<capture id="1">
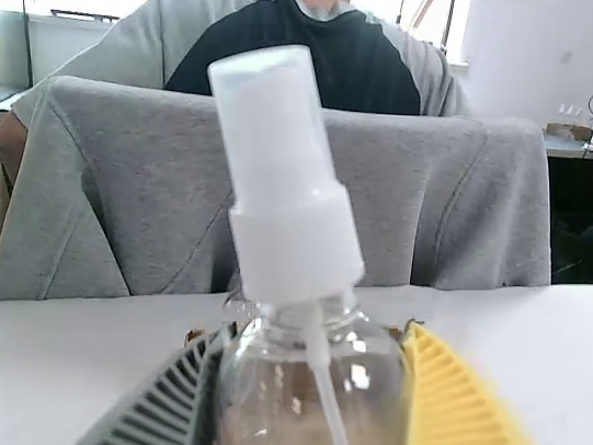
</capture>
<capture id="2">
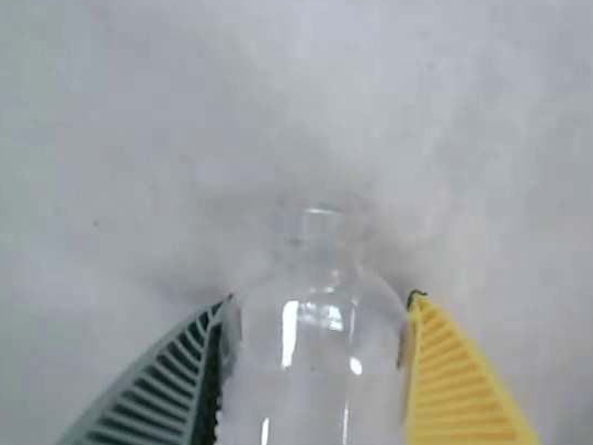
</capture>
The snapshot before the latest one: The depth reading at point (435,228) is 50.1 cm.
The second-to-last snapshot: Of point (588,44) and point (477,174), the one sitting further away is point (588,44).
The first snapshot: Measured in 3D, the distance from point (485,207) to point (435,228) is 4.9 cm.
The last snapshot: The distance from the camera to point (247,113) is 10.7 cm.
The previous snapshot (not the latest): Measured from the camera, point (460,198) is 48.7 cm away.
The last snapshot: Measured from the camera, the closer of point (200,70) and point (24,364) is point (200,70).
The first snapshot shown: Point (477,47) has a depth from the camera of 257.7 cm.
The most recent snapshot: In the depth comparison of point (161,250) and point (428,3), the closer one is point (428,3).
